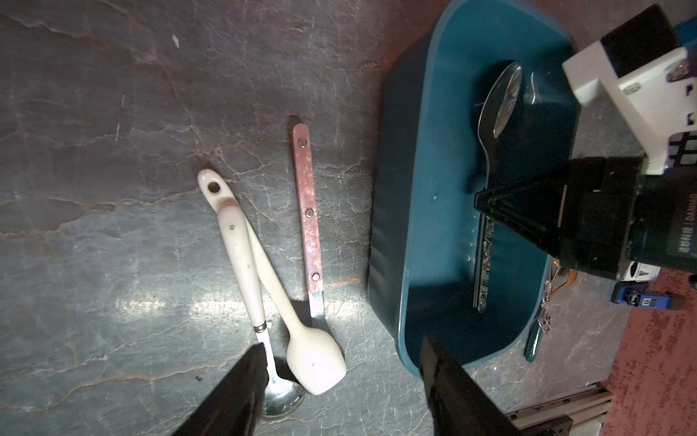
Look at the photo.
<question>How far does the white spoon at pixel [316, 359] sit from the gripper fingertips? Report lengths in cm. Round it. Say it as you would aloud.</question>
<answer>ten centimetres</answer>
<question>how much the gripper must go left-right, up-down and front-back for touching the dark teal storage box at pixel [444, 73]? Report lengths in cm. Round it. Say it as you would aloud.</question>
<answer>nine centimetres to the right, ten centimetres up, eighteen centimetres forward</answer>
